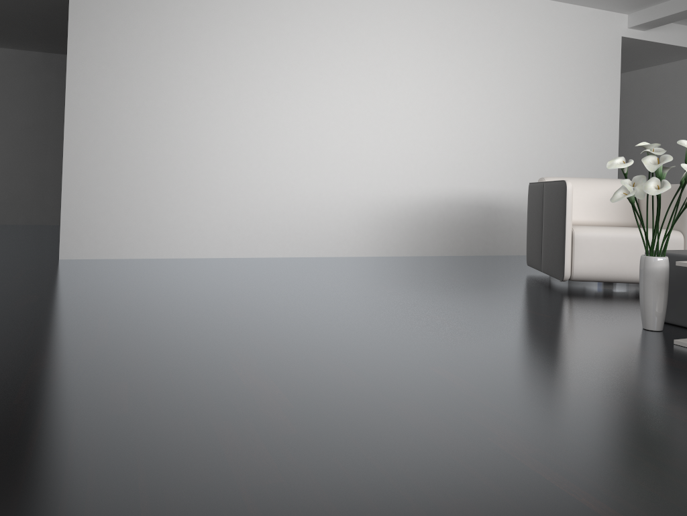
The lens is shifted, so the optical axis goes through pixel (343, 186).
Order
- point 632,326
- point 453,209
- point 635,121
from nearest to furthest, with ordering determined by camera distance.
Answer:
point 632,326 → point 453,209 → point 635,121

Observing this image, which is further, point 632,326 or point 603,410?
point 632,326

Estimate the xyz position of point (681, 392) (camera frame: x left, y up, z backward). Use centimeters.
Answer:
(-96, -58, -167)

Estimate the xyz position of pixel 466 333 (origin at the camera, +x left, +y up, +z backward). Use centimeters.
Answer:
(-48, -57, -232)

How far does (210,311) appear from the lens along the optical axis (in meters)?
2.58

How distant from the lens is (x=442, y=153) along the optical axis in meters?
5.36

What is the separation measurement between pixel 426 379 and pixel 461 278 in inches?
88.8

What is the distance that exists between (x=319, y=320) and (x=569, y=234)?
71.2 inches

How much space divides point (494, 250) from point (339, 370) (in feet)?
13.3

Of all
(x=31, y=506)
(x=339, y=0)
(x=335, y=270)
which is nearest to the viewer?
(x=31, y=506)

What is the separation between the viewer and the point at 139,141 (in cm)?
441

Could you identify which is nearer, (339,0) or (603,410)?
(603,410)

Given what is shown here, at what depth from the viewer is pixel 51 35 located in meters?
6.86

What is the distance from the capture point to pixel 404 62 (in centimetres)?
522

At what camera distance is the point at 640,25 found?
19.9ft

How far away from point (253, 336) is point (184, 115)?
2.76m

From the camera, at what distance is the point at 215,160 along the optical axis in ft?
15.1

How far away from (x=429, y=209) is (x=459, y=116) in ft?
2.98

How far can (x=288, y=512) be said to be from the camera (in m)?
0.98

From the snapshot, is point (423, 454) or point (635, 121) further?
point (635, 121)

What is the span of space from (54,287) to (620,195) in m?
2.74

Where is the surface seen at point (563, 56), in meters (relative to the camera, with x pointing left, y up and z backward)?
(-2.19, 1.29, -5.86)

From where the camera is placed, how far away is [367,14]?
5089mm
